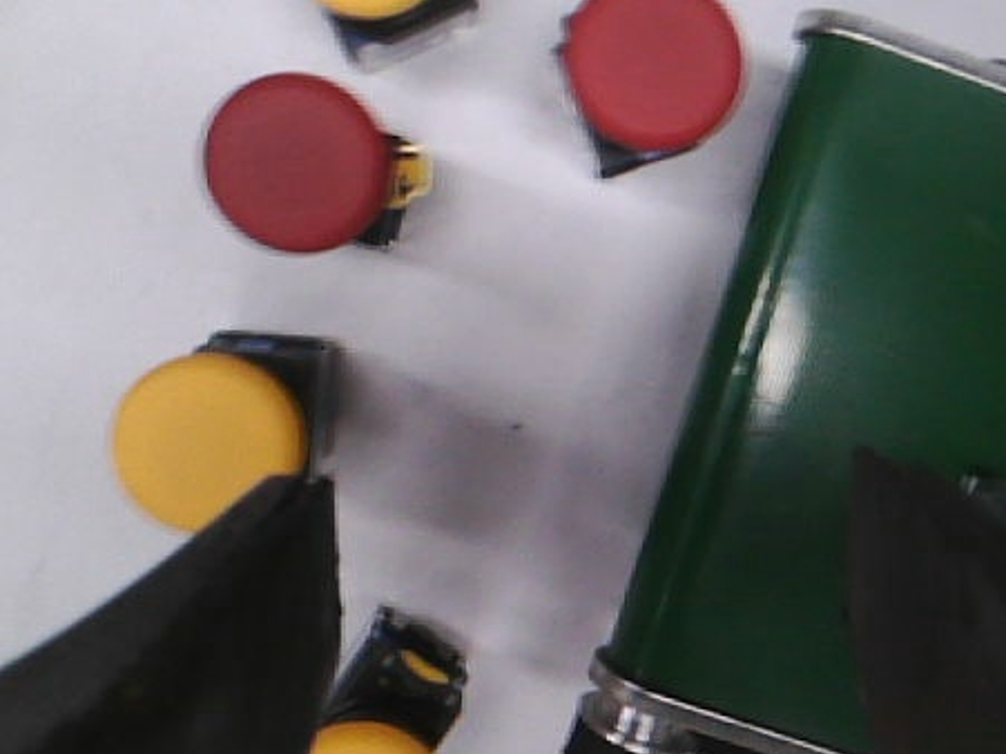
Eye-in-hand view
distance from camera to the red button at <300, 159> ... 9 inches.
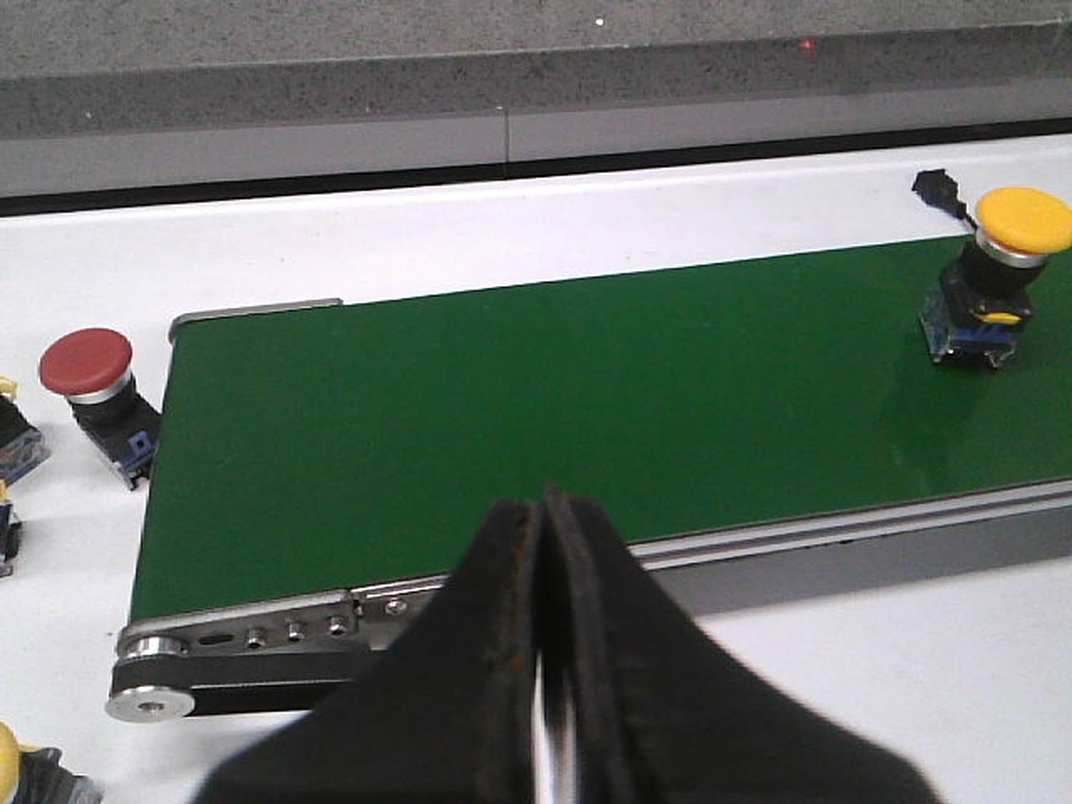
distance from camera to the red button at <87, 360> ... 14 inches.
